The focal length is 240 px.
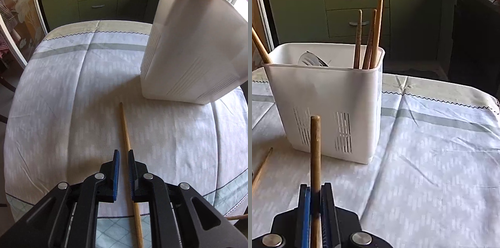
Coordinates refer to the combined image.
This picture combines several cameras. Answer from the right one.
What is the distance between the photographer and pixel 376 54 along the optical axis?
0.23m

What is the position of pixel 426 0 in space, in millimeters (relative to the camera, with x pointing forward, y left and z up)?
(1607, -423, 890)

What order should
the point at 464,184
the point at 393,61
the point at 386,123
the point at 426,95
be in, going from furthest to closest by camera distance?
1. the point at 393,61
2. the point at 426,95
3. the point at 386,123
4. the point at 464,184

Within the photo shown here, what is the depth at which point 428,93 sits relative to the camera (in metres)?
0.49

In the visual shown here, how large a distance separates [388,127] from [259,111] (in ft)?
0.83

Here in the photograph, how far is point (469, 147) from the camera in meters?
0.39

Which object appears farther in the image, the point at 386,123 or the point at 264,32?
the point at 264,32

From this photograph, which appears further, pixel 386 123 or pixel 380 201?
pixel 386 123

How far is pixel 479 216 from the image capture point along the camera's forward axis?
0.958 ft

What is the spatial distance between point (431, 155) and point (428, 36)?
1.65 m

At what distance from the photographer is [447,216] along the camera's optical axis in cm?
29.3

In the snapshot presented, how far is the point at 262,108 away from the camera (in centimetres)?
44.7

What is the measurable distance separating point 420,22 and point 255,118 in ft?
5.32

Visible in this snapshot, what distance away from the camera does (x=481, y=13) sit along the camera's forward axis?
1105mm

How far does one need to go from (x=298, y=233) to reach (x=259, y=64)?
5.101ft

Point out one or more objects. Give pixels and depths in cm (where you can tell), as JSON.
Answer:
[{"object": "pale tablecloth", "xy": [439, 174], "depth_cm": 34.2}, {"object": "wooden chopstick", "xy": [314, 158]}, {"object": "white slotted utensil holder", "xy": [328, 102], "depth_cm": 28.2}]

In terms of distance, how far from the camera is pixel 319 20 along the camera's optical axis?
164.3 centimetres

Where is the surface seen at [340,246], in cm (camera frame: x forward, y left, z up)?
(7.5, 1.0, -4.2)
